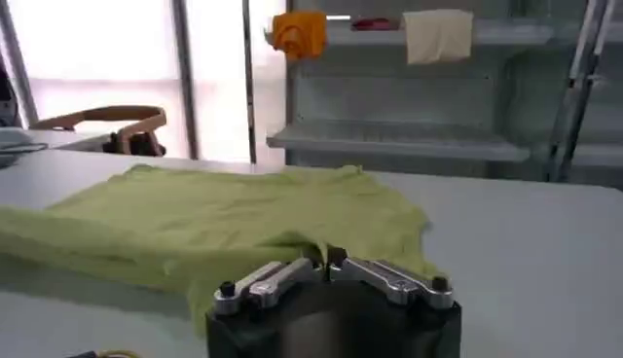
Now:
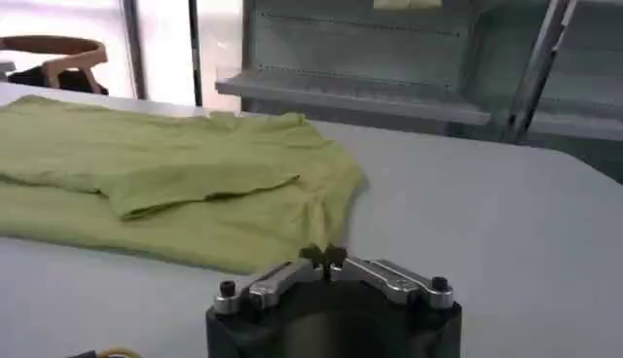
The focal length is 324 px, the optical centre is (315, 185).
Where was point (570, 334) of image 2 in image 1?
out of view
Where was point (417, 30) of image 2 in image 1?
[447, 77]
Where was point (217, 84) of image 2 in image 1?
[268, 139]
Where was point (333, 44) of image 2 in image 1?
[369, 95]
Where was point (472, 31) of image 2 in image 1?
[502, 74]
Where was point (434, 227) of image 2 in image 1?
[499, 260]
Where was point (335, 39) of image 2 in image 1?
[370, 91]
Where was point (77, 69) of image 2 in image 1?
[143, 132]
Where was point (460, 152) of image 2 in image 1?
[509, 192]
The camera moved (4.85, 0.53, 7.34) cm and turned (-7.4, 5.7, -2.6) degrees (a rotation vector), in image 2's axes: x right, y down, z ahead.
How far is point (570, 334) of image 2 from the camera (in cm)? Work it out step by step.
Match in image 1: out of view, so can't triangulate
Estimated depth: about 18.8 cm
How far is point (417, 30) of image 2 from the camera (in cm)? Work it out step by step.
Match in image 1: (447, 77)
Lens distortion: small
Without the rotation = (447, 77) rotated by (7.4, -5.7, 2.6) degrees = (422, 39)
Parallax in y = 39 - 30 = 9 px, too small to triangulate
Estimated depth: about 126.3 cm
